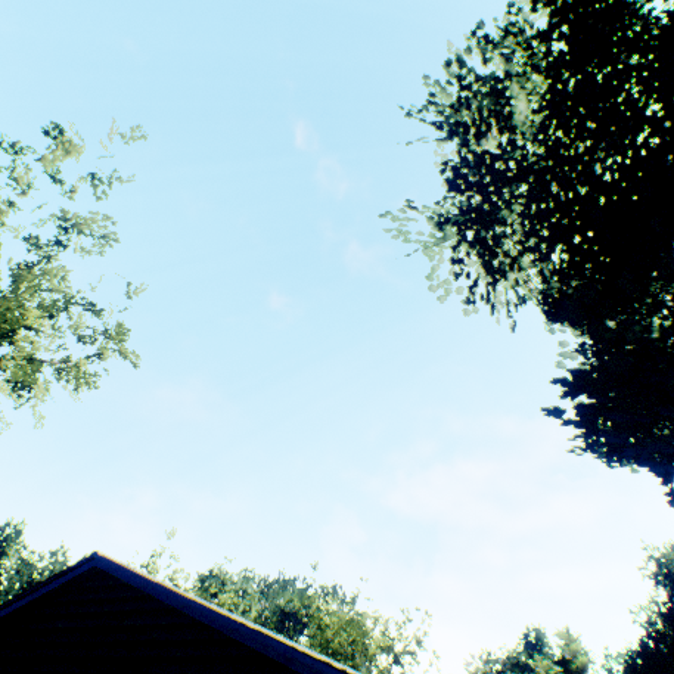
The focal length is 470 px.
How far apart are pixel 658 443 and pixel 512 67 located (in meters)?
14.1

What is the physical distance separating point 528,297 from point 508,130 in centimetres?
540

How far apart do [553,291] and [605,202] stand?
3.71 metres

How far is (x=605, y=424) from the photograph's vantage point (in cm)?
1636

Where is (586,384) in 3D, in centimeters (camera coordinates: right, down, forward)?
(570, 108, 1163)

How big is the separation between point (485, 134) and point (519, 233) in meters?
4.98

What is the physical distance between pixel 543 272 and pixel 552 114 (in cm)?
426

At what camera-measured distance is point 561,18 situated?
13.7 m

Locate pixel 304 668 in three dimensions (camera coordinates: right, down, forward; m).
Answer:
(-0.43, 4.07, 5.82)

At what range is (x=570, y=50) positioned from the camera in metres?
14.3

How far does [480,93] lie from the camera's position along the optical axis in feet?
58.7

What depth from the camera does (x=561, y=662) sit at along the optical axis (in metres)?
76.0

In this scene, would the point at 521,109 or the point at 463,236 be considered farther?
the point at 521,109

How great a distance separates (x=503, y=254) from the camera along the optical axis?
1456cm

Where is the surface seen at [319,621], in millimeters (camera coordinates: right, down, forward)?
(-3246, 44740, 74850)

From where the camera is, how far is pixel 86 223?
12.3m

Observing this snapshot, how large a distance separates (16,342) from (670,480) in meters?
18.0

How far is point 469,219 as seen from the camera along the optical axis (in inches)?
608

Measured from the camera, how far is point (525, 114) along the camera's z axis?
17217mm
